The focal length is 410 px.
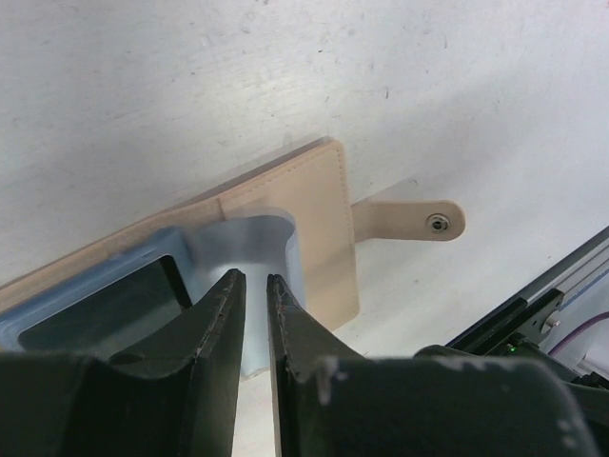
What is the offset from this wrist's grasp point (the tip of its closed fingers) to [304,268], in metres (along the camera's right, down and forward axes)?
(0.018, 0.000, 0.047)

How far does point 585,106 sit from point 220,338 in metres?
0.323

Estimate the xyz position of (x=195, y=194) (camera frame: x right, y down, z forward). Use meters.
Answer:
(-0.040, -0.012, 0.149)

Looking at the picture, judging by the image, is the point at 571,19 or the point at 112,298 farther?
the point at 571,19

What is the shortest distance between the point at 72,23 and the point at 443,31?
15.4cm

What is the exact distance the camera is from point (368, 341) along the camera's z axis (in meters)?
0.270

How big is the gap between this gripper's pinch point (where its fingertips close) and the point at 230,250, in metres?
0.020

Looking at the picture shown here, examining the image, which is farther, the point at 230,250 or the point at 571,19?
the point at 571,19

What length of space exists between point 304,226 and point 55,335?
10.6 cm

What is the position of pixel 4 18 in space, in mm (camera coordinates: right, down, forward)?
(-75, -52, 96)

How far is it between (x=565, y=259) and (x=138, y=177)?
0.435 meters

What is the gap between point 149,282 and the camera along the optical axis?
0.140m

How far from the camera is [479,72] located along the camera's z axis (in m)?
0.217

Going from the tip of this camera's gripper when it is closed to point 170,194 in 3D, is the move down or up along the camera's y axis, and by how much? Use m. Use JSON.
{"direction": "up", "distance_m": 0.031}

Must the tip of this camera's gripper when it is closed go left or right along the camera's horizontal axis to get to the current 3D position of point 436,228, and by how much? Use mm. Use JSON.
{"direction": "right", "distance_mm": 78}

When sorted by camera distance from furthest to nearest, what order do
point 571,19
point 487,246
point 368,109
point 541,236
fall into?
point 541,236 > point 487,246 > point 571,19 > point 368,109

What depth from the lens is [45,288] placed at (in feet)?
0.425

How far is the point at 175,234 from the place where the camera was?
14.5 cm

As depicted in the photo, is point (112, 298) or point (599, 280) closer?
point (112, 298)

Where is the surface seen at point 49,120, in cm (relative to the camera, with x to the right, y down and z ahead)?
(-7.3, -3.1, 11.1)

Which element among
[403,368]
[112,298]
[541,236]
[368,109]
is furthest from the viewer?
[541,236]

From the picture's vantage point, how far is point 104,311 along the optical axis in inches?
5.24

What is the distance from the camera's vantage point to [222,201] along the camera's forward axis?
0.157 metres

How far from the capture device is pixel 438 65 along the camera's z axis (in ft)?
0.647

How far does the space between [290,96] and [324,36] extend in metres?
0.025

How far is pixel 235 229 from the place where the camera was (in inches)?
6.36
